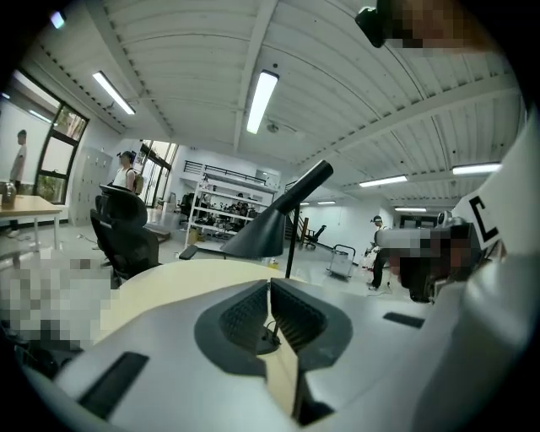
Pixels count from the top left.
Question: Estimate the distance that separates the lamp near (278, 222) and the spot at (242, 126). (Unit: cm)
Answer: approx 297.8 cm

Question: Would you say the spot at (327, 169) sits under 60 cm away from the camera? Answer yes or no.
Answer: yes

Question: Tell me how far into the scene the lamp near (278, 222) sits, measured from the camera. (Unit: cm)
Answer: Its depth is about 29.9 cm.

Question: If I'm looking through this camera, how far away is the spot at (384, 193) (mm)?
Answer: Its depth is about 3930 mm.

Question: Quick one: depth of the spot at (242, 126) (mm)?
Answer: Roughly 2430 mm.

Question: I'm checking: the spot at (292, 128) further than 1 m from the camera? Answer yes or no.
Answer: yes

